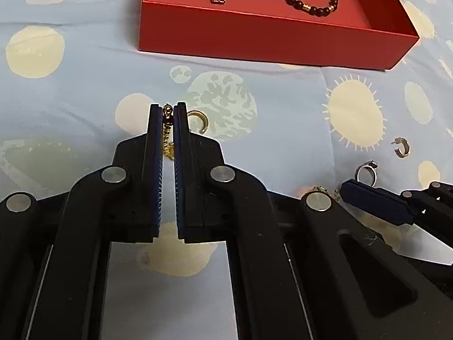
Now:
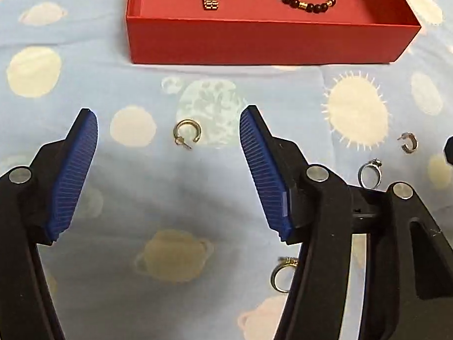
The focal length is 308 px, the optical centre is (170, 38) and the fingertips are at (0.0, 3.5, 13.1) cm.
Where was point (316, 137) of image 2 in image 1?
[317, 135]
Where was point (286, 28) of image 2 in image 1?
[291, 28]
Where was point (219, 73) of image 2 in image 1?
[224, 66]
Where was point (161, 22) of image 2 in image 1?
[174, 10]
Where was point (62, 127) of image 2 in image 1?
[62, 111]
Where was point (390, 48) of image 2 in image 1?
[387, 56]
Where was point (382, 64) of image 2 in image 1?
[379, 70]
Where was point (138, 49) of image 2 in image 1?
[147, 35]
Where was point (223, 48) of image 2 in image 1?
[232, 40]
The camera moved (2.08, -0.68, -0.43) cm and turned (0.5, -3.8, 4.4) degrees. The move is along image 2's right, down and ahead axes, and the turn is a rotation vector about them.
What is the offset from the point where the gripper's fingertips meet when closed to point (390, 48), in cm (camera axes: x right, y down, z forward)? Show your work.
Match in image 1: (387, 56)
Lens distortion: too large to triangulate
Depth ≈ 21.2 cm
Right of the camera ≈ 18.7 cm
Down from the camera ≈ 0.8 cm
From the fingertips = (right, down, depth) − fingertips = (18.7, 0.8, 21.2) − (0.0, 3.5, 13.1) = (18.7, -2.7, 8.1) cm
Between the fingers? no
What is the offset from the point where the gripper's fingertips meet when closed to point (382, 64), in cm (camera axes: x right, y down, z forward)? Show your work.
Match in image 1: (379, 70)
Lens distortion: noticeable, but triangulation still works here
With the camera's turn undone = (379, 70) rotated by (-0.5, 3.8, -4.4) degrees = (413, 57)
Shift in x = 413 − 382 = 31 px
Pixels from centre = 413 − 170 = 243 px
Depth = (focal length × move right − pixels from centre × move ahead) ÷ shift = (308 × 2.08 − 243 × (-0.43)) ÷ 31 = (640.64 − (-104.49)) ÷ 31 = 745.13 ÷ 31 = 24.0 cm
Right of the camera ≈ 20.1 cm
Down from the camera ≈ 2.4 cm
From the fingertips = (right, down, depth) − fingertips = (20.1, 2.4, 24.0) − (0.0, 3.5, 13.1) = (20.1, -1.1, 10.9) cm
Between the fingers? no
